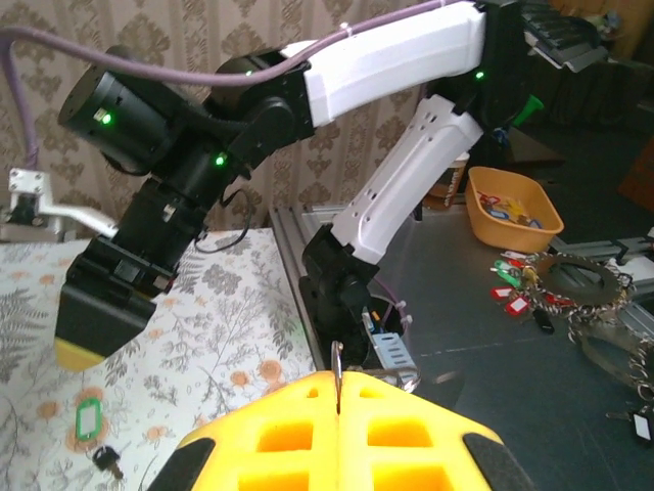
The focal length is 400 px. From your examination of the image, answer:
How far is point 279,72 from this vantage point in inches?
11.57

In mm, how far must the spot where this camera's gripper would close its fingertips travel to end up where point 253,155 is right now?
247

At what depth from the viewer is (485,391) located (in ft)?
1.68

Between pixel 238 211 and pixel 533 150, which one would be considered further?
pixel 533 150

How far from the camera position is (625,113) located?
12.351 ft

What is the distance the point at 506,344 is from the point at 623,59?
437.9cm

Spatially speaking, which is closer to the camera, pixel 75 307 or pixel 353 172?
pixel 75 307

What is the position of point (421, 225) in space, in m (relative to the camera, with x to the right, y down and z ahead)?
(0.185, -0.042, 0.811)

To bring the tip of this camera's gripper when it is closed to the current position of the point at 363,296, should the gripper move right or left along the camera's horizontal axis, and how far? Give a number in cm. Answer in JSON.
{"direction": "right", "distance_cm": 3.8}

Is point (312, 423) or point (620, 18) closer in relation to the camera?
point (312, 423)

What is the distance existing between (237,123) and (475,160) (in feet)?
3.22

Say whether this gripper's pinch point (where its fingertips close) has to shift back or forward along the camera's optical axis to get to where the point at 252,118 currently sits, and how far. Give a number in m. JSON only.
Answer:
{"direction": "forward", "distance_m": 0.199}

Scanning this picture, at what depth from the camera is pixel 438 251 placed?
2.448ft

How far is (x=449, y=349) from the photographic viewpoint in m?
0.56

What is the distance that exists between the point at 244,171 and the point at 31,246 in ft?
1.64

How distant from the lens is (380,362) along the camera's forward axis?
0.53 m

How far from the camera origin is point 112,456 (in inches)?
15.43

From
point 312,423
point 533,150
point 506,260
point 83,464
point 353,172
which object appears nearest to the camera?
point 312,423

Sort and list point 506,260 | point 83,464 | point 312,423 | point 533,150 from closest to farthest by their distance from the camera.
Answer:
point 312,423 → point 83,464 → point 506,260 → point 533,150

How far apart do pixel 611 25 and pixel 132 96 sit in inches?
189.54

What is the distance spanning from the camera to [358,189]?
2.714 ft

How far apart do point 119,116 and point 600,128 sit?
16.599 ft

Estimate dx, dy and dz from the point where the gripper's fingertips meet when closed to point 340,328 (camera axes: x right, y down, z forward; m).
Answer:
(0.012, 0.075, 0.434)

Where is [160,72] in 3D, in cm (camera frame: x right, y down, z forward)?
(-11.1, -11.4, 26.0)

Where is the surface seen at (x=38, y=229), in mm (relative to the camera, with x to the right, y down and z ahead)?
(-212, -12, 285)

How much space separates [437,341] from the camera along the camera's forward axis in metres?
0.57

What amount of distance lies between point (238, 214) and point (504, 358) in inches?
20.75
